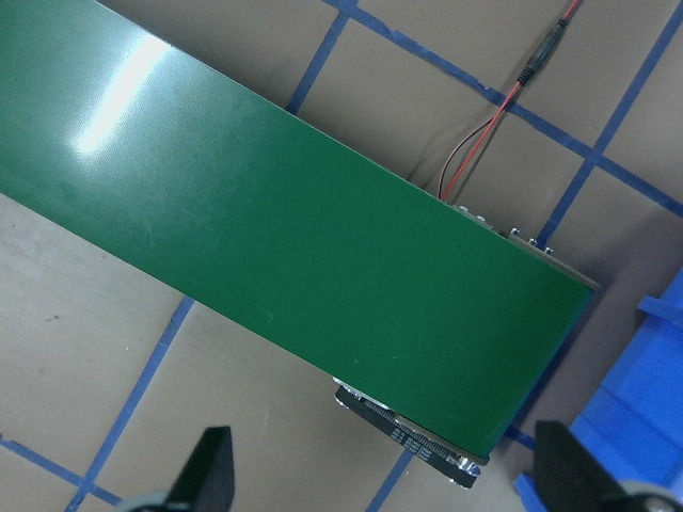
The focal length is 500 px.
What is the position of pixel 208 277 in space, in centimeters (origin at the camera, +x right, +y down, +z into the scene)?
(-9.6, 1.6, 35.4)

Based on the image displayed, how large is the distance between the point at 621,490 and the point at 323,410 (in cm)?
35.1

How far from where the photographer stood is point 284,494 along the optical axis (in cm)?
45.3

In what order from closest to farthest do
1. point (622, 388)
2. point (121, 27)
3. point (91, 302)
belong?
point (121, 27) < point (622, 388) < point (91, 302)

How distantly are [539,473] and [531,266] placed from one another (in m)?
0.231

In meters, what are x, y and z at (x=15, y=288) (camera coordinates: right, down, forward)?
(-0.286, 0.028, 0.431)

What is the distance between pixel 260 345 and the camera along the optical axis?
1.429 ft

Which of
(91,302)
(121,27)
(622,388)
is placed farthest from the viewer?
(91,302)

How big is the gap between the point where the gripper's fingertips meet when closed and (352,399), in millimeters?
238

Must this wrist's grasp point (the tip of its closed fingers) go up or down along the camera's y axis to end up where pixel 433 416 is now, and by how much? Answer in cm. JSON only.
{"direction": "down", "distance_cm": 6.1}

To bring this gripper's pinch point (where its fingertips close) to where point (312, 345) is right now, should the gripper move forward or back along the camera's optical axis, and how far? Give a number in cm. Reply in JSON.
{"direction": "forward", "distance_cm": 20.0}

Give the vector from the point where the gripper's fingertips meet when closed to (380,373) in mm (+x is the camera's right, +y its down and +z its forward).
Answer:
(15, 28, 202)

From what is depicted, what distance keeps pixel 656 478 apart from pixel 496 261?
17.6 centimetres

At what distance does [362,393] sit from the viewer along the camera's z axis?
365 millimetres

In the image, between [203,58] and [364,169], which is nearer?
[364,169]

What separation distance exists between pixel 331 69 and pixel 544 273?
0.231 meters

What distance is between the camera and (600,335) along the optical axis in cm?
43.2

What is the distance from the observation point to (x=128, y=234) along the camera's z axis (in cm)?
35.1

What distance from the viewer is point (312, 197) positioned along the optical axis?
0.349 m

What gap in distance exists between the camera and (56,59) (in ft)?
1.112

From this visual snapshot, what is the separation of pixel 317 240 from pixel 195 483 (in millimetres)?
247

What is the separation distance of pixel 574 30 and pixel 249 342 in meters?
0.375

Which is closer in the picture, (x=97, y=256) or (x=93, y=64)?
(x=93, y=64)

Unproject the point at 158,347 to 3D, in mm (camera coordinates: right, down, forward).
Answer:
(-163, 80, 437)

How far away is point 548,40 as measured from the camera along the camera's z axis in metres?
0.395

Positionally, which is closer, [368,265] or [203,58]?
[368,265]

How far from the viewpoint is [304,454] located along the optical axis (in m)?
0.448
